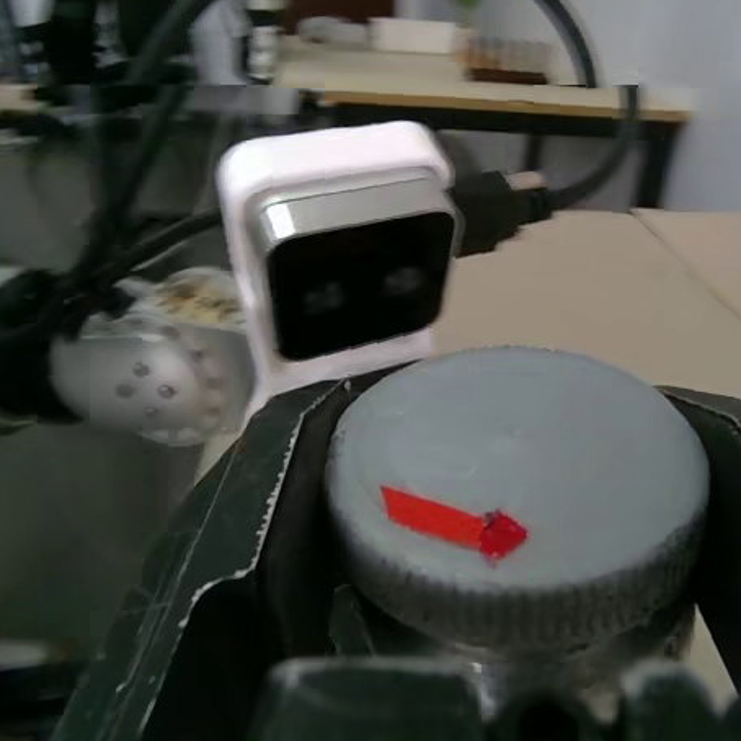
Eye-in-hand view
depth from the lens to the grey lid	8cm.
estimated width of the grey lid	4cm.
